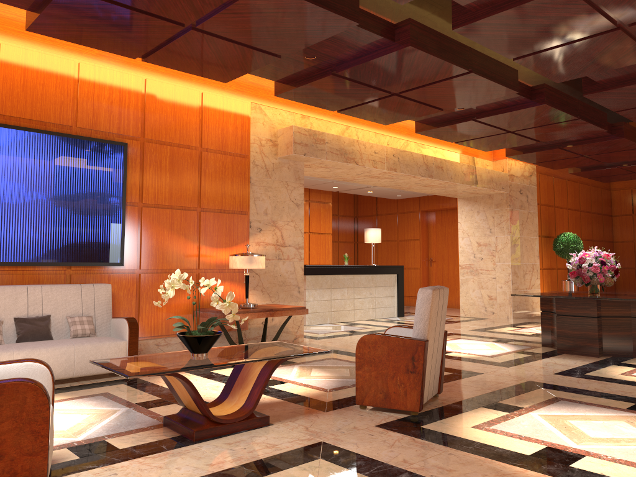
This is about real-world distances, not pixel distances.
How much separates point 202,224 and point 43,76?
2.51 meters

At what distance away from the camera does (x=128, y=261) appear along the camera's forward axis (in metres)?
6.49

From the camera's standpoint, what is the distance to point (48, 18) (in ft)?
15.8

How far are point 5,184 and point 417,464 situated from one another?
482 centimetres

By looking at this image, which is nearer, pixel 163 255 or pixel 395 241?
pixel 163 255

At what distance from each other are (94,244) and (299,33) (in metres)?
3.26

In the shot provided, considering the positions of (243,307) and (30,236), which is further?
(243,307)

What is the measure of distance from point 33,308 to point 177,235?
1926 millimetres

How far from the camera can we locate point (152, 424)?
155 inches

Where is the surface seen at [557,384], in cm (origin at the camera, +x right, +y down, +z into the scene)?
(230, 161, 528)

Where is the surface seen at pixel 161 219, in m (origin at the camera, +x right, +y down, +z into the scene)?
(-1.93, 0.04, 6.81)

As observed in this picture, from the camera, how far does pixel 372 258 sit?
16.6 meters

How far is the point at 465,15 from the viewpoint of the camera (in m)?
4.95

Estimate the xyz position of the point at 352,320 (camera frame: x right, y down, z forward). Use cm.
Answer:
(71, 213, 1128)

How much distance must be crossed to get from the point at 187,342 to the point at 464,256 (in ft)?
32.5

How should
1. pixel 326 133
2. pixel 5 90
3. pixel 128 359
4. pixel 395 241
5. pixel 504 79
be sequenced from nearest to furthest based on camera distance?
pixel 128 359 < pixel 5 90 < pixel 504 79 < pixel 326 133 < pixel 395 241

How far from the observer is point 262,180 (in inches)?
314

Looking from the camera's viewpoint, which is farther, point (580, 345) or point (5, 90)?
point (580, 345)

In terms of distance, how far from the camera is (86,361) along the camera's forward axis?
17.6ft

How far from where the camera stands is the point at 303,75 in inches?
256

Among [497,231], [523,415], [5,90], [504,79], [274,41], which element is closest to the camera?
[523,415]

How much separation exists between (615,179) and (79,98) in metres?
12.6

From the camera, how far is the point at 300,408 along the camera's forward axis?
438 centimetres
